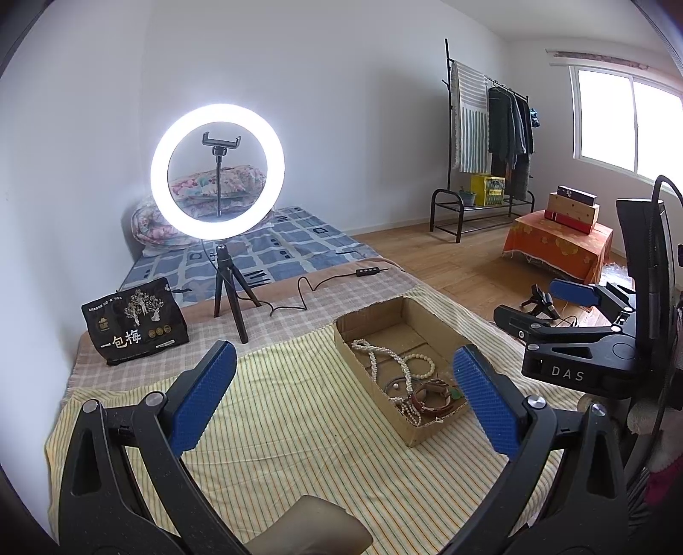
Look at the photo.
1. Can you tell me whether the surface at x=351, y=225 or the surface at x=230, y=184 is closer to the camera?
surface at x=230, y=184
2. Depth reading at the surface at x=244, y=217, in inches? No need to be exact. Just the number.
19
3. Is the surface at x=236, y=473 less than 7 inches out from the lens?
nope
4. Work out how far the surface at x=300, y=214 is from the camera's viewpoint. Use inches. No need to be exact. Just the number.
60
